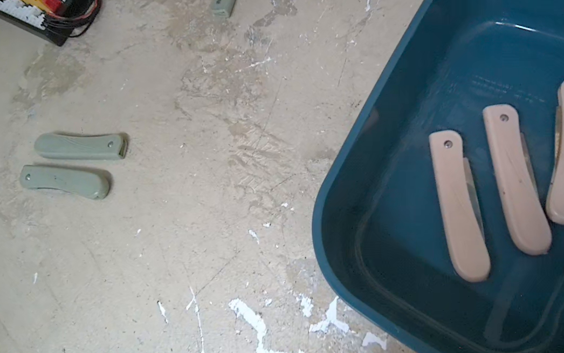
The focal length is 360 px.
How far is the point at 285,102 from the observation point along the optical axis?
318 mm

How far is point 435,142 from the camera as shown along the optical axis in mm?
249

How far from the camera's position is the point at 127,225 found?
0.33 metres

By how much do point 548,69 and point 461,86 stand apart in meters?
0.06

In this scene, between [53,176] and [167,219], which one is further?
[53,176]

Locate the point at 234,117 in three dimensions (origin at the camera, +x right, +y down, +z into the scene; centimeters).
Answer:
(-3.9, -4.7, 33.1)

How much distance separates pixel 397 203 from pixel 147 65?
28.0 centimetres

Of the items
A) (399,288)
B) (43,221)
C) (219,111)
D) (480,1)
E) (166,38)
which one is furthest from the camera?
(166,38)

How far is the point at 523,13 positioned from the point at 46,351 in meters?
0.44

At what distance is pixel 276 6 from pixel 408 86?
17.3cm

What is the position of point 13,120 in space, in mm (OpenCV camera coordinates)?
(-278, -53, 425)

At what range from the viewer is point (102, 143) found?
35.7 centimetres

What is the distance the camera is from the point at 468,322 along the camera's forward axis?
211mm

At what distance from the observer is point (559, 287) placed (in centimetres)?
19.9

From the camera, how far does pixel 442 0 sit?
237 mm

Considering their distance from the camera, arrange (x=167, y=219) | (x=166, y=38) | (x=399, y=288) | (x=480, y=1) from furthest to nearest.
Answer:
(x=166, y=38) > (x=167, y=219) > (x=480, y=1) > (x=399, y=288)

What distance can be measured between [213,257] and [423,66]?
205 mm

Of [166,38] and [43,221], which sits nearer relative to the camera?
[43,221]

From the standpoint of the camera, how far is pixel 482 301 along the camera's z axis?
21.2cm

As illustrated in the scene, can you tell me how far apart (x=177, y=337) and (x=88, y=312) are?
85 millimetres

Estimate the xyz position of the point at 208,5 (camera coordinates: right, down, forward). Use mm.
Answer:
(-70, -159, 389)

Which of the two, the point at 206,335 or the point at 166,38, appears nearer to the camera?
the point at 206,335

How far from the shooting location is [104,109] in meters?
0.39
